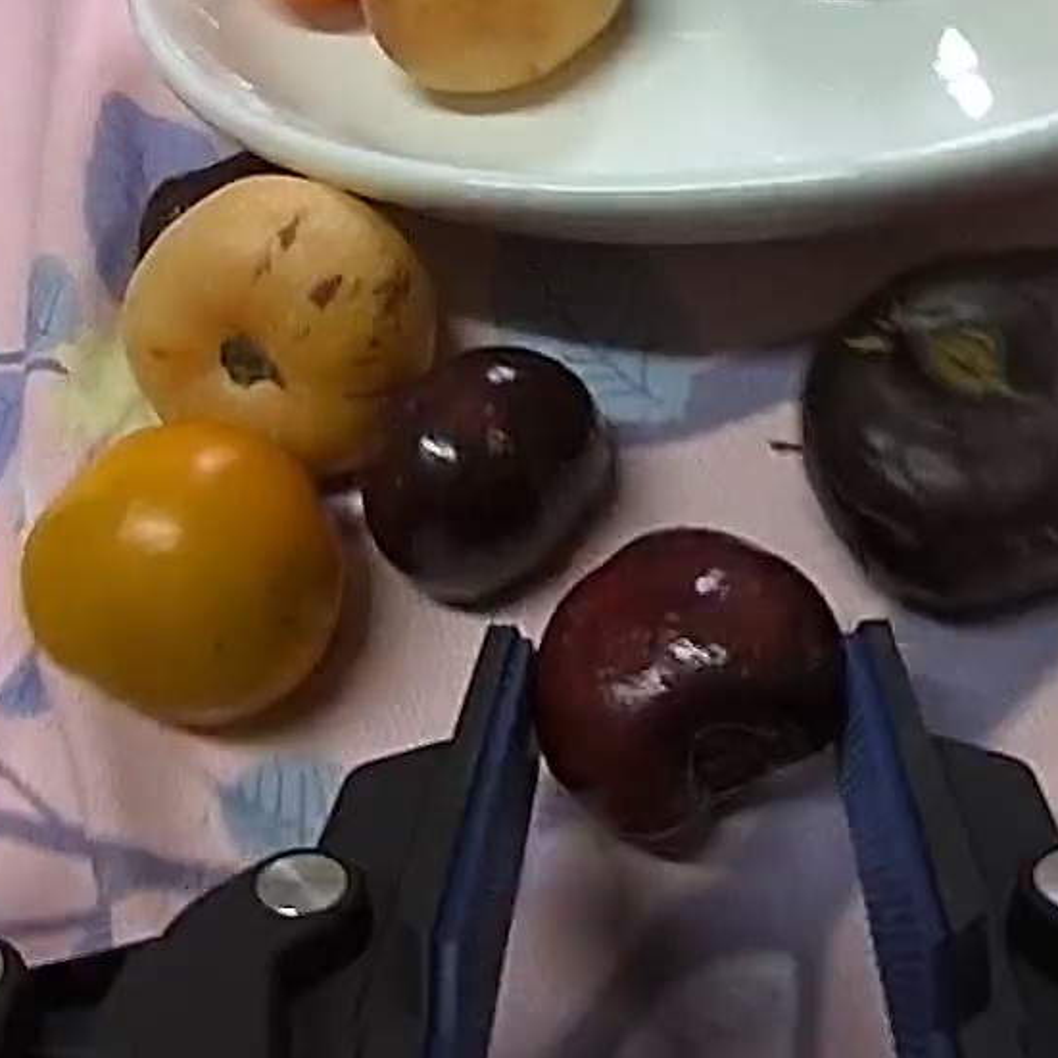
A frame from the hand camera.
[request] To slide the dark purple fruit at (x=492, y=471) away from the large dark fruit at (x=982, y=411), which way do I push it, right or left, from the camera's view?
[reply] left
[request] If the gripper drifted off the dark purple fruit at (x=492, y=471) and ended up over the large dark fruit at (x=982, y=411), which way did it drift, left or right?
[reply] right
